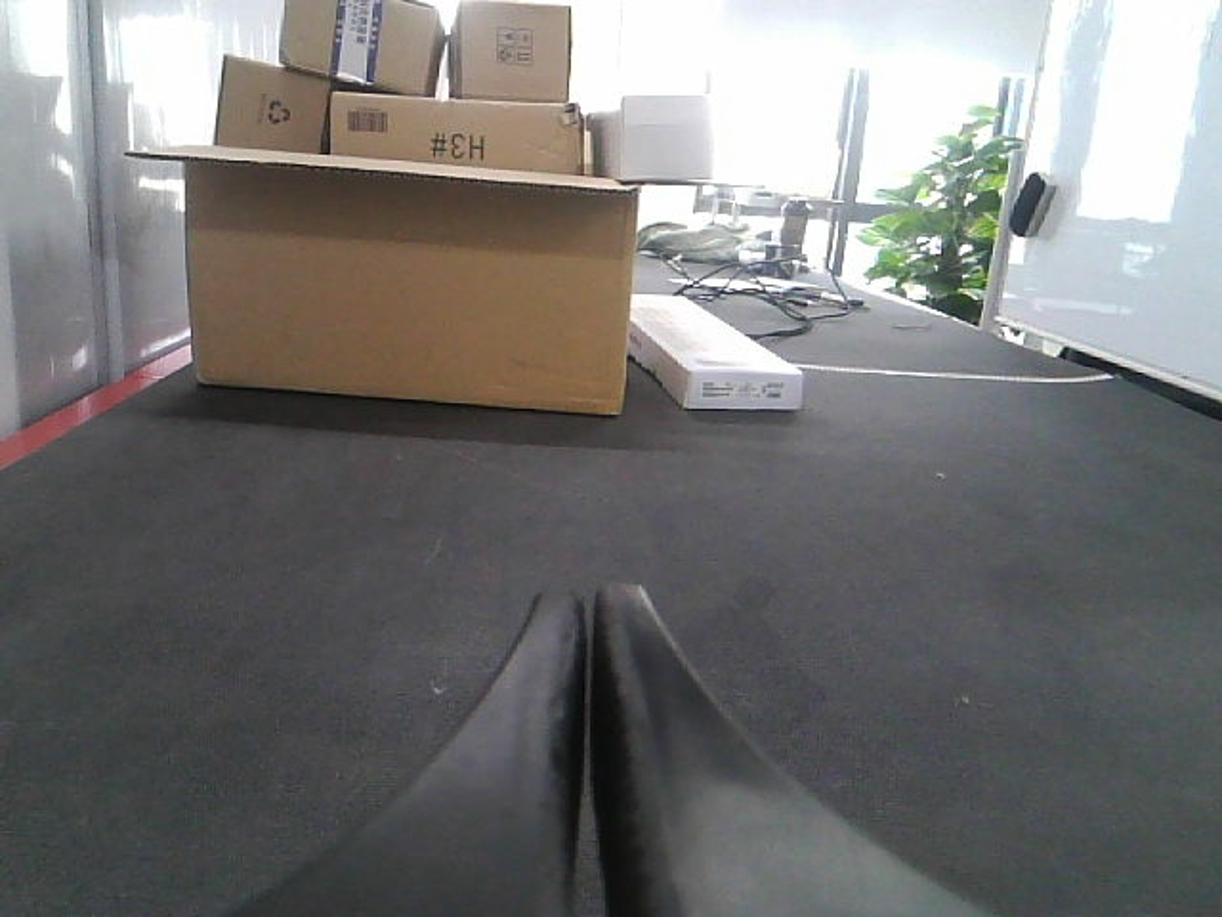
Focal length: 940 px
Does the white box @ [659, 134] have a width larger than 100 mm?
No.
If you measured the large cardboard box @ [346, 276] with a tape, what would you get along its longest side?
Roughly 440 mm.
